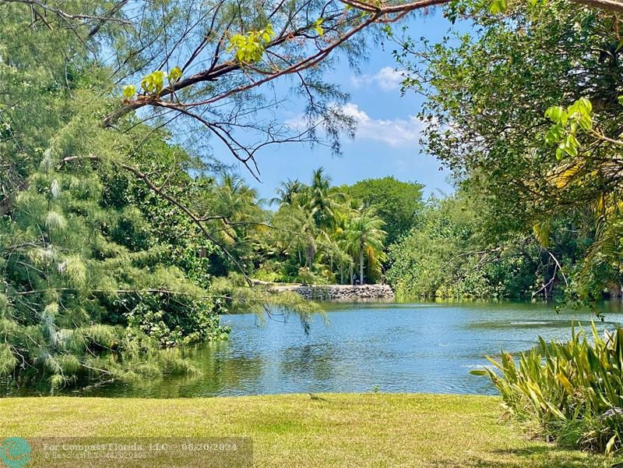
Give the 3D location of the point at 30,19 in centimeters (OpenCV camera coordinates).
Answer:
(-376, -287, 789)

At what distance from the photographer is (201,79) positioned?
840cm

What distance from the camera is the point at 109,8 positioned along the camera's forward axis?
27.7 ft

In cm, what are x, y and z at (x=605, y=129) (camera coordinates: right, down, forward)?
(273, -96, 546)

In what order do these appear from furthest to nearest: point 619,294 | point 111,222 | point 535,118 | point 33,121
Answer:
point 619,294 > point 111,222 > point 33,121 > point 535,118

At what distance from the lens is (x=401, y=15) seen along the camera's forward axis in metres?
2.86

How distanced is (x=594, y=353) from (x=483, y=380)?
5933 mm

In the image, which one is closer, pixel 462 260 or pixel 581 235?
pixel 581 235

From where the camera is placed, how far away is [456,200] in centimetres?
2975

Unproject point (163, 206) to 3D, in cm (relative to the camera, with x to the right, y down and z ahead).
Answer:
(-354, -66, 1405)

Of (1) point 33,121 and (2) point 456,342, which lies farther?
(2) point 456,342

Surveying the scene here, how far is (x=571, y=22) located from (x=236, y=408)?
525cm

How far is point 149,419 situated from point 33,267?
374cm

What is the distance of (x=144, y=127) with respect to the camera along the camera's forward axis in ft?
33.1

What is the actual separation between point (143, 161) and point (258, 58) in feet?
31.8

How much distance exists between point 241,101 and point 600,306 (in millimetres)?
26976

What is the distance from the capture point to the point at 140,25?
8953 mm

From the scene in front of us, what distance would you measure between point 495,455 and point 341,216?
1605 inches

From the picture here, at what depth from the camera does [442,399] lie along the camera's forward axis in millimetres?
7598

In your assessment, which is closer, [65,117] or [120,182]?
[65,117]

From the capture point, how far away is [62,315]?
30.0 ft

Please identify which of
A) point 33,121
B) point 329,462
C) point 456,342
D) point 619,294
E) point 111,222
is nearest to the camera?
point 329,462

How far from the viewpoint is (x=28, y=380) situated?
1066 centimetres
